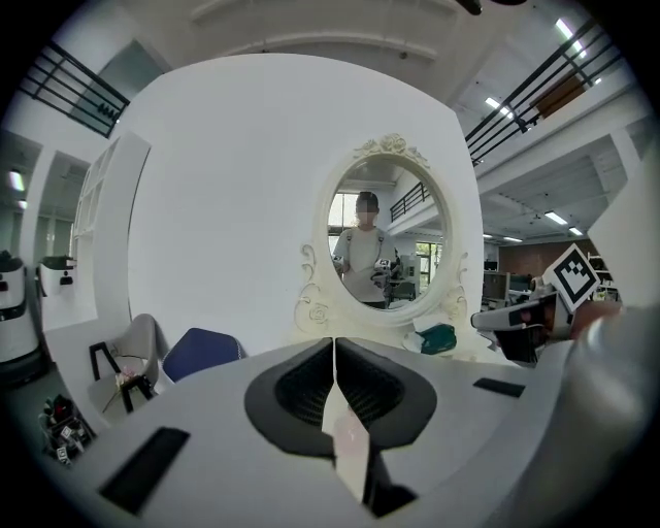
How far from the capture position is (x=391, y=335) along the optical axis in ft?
1.60

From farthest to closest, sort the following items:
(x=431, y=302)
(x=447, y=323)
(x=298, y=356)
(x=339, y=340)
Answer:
(x=431, y=302), (x=447, y=323), (x=339, y=340), (x=298, y=356)

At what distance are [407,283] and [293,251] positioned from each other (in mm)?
415

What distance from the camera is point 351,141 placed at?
1.592 feet

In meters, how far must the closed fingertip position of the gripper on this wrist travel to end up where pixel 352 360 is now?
0.03

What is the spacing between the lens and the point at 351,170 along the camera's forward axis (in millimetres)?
495

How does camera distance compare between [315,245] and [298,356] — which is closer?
[298,356]

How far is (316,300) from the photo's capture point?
1.605 feet

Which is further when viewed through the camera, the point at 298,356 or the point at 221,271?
the point at 221,271

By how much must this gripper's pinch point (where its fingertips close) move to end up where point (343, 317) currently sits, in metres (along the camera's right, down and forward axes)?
(0.035, 0.123, 0.382)

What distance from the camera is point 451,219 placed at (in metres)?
0.48

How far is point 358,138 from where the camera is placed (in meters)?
0.48

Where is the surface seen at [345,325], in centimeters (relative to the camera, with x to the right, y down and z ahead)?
(5.0, 20.6, 49.3)

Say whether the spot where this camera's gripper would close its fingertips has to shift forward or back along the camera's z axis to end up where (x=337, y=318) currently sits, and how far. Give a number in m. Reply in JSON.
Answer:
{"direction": "forward", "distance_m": 0.381}

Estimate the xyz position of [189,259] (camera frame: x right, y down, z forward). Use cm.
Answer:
(-59.6, -1.7, 52.2)

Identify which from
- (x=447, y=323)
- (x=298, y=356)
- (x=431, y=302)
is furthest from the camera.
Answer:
(x=431, y=302)

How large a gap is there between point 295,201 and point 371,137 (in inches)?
15.04

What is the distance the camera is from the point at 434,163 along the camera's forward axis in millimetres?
484

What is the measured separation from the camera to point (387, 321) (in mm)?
491

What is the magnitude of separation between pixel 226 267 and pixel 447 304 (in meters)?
0.83

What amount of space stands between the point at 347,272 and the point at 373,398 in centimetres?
45.2

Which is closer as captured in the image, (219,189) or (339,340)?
(339,340)

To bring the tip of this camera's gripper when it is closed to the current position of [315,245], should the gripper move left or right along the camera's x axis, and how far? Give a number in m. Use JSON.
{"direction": "left", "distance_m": 0.058}

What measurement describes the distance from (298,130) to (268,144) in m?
0.13

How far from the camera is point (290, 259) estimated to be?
50.2cm

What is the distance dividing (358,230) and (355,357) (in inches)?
18.88

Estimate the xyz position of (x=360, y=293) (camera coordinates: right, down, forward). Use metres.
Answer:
(0.100, 0.102, 0.516)
